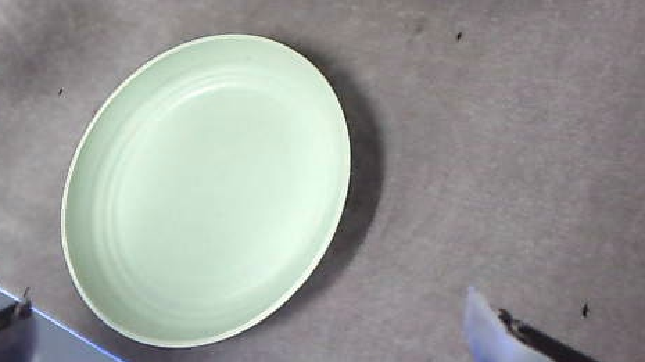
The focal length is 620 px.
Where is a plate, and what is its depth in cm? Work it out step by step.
Pixel: (205, 190)
Endpoints: (113, 330), (297, 53)
Apparent span = sqrt((297 - 113)^2 + (330 - 53)^2) = 333 px
True span: about 19.8 cm
Distance from the camera = focal length * true span / apparent span = 620 * 19.8 / 333 = 36.9 cm
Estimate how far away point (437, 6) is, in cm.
37.5
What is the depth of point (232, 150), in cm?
39.7
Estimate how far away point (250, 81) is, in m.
0.403
